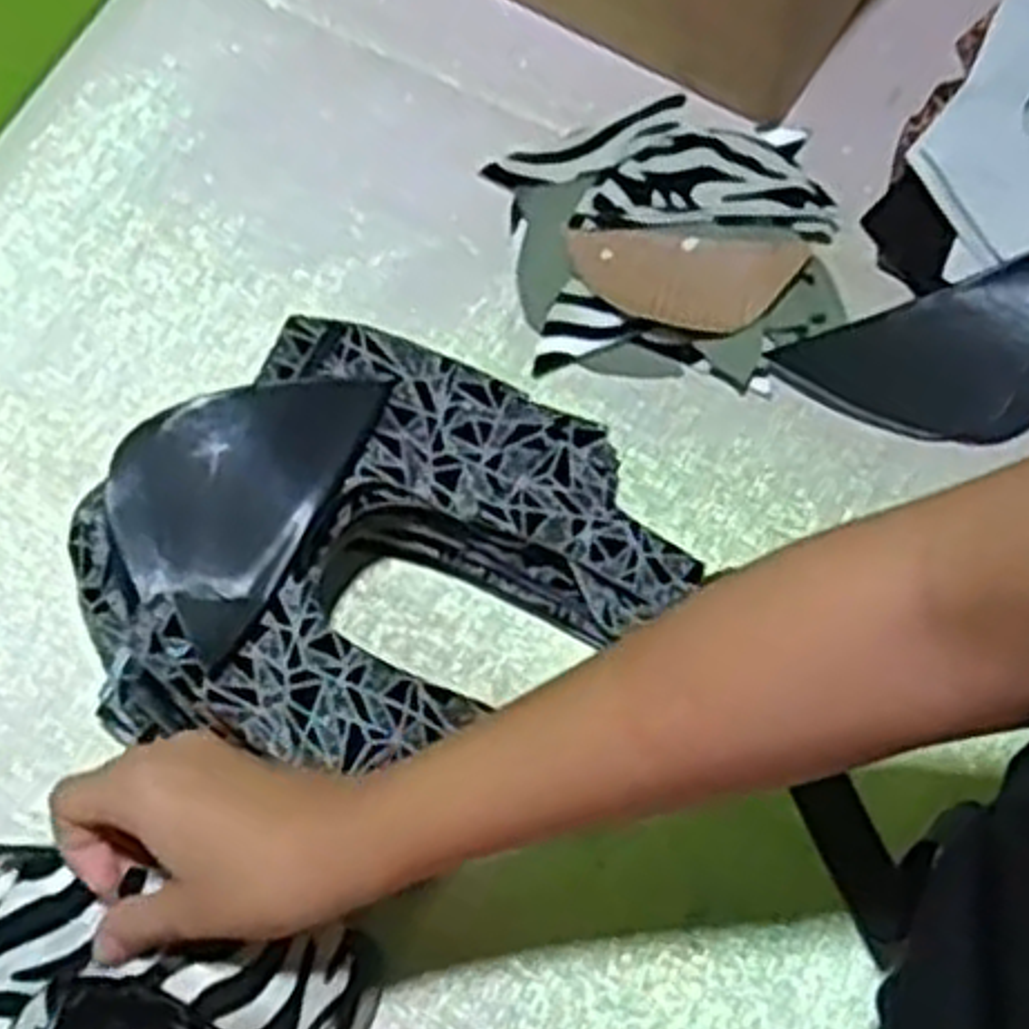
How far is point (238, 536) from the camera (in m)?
0.535
